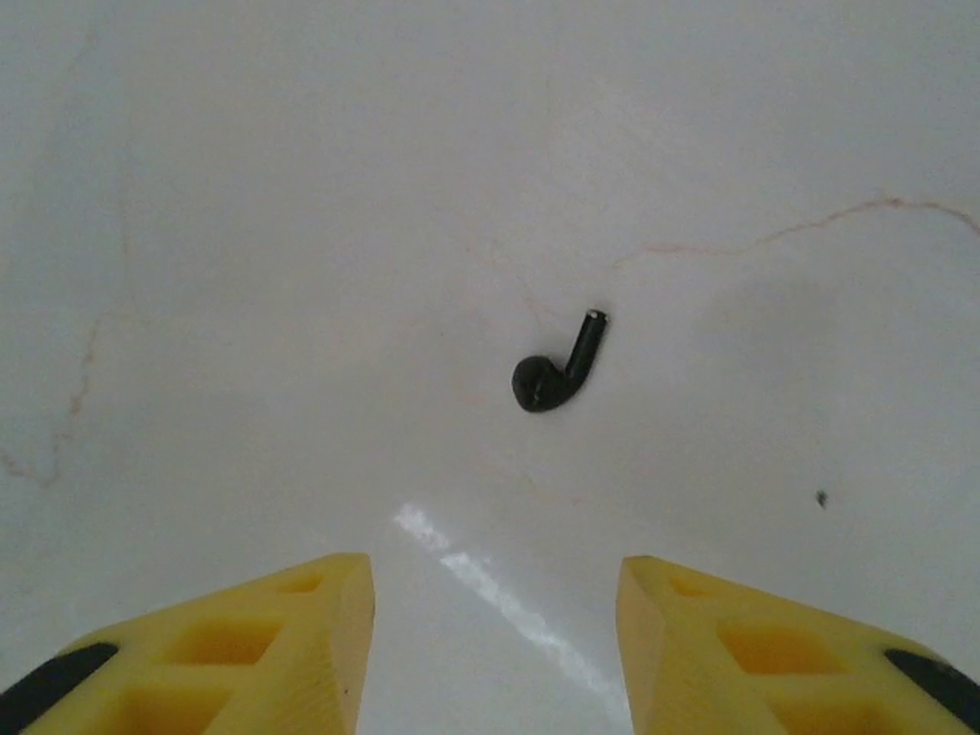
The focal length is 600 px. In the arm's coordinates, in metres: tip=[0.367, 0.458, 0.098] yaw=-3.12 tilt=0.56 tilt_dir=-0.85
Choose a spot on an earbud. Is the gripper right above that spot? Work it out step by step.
Earbud: at (542, 386)
Going straight down, the gripper lands at: (599, 480)
Offset right in the picture ≈ -0.013 m
Offset up in the picture ≈ 0.026 m
Picture right, in the arm's axes = (cos(yaw), sin(yaw)) = (cos(-3.12), sin(-3.12)) = (-1.000, -0.022)
Picture up, in the arm's axes = (-sin(yaw), cos(yaw)) = (0.022, -1.000)
Move = offset right × picture right + offset up × picture up = -0.013 × (-1.000, -0.022) + 0.026 × (0.022, -1.000) = (0.014, -0.026) m
Goal = tip + move = (0.367, 0.458) + (0.014, -0.026) = (0.381, 0.432) m
Length of the move = √(0.014² + (-0.026)²) = 0.030 m
Lined up (within 0.02 m)? 0.030 ≥ 0.02, so no
